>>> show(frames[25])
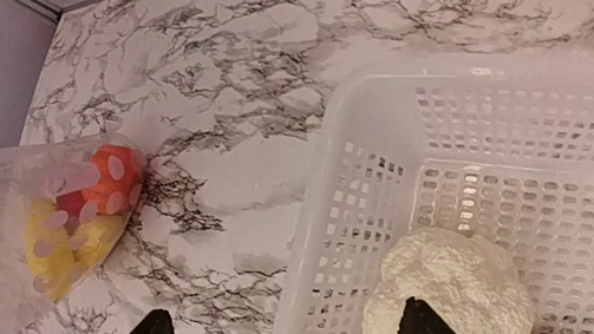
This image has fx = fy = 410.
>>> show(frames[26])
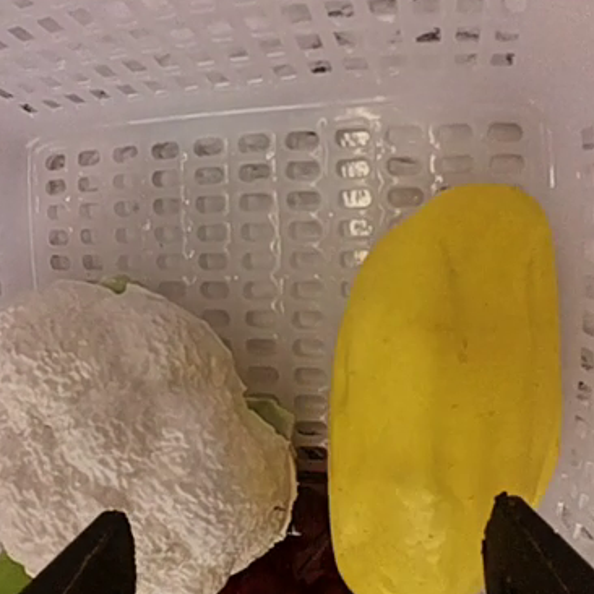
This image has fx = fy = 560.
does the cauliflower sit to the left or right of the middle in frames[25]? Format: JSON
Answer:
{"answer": "right"}
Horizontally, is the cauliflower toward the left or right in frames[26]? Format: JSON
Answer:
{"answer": "left"}
